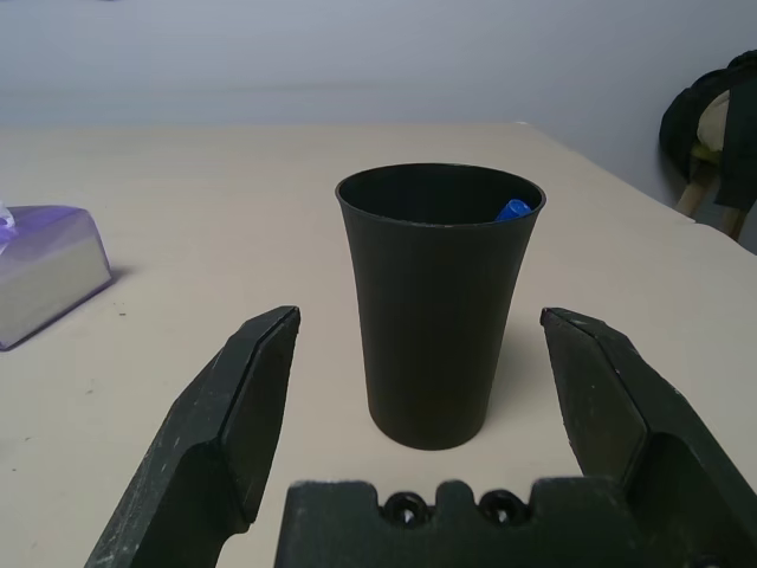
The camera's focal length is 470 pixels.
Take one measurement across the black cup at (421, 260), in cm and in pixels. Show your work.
Actual span ≈ 13.4 cm
Endpoints: (376, 425), (449, 163)
Span in pixels = √((449 - 376)² + (425 - 163)²) = 272 px
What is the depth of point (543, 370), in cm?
27.4
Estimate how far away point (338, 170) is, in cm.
67.4
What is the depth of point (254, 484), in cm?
9.1
